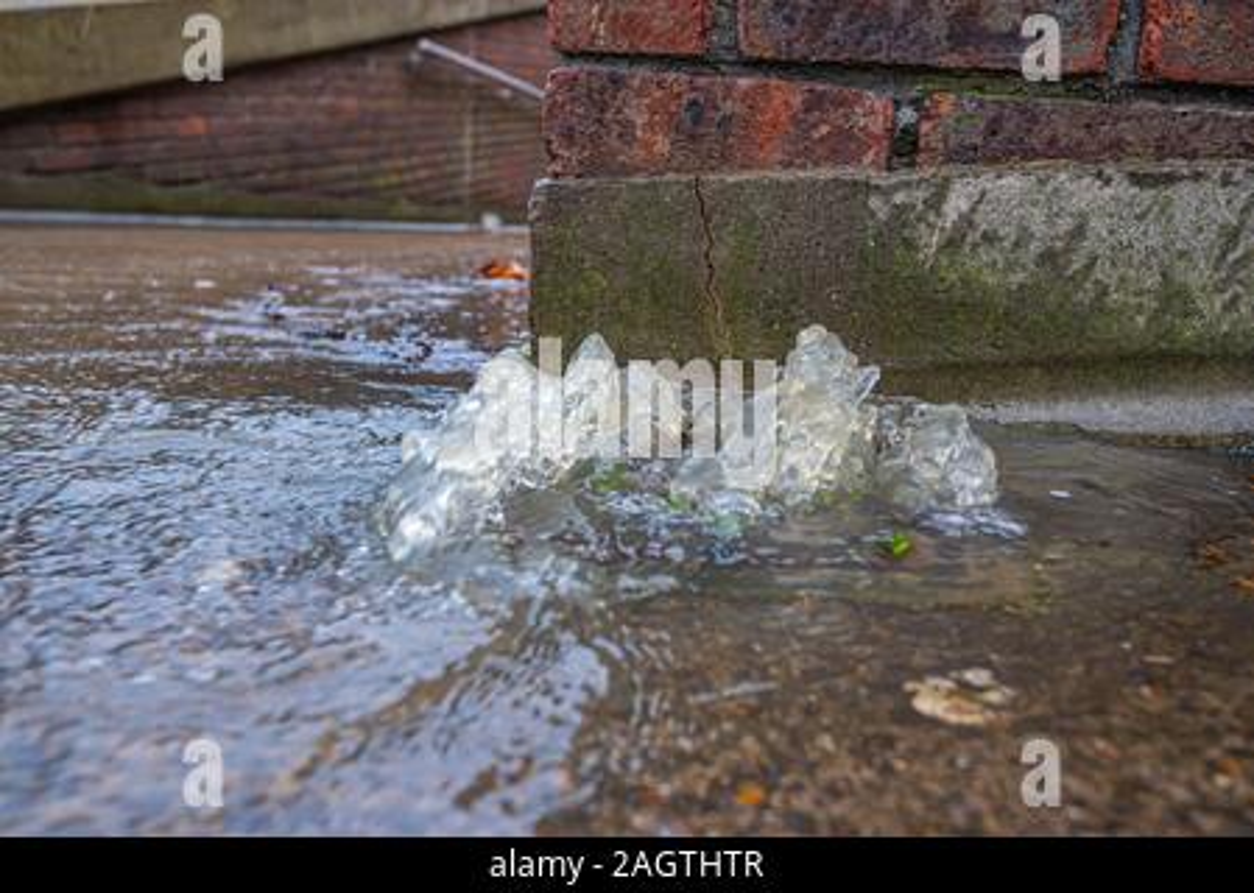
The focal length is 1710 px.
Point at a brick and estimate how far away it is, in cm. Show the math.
Location: (707, 124)
Opposite edges: (546, 121), (892, 126)
Size in pixels = √((892 - 546)² + (126 - 121)²) = 346 px
Real size ≈ 21.0 cm
Distance = focal length × real size / size in pixels = 1710 × 21.0 / 346 = 103.8 cm
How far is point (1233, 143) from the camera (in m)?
1.02
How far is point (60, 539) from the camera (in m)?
0.84
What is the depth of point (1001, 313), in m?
1.04
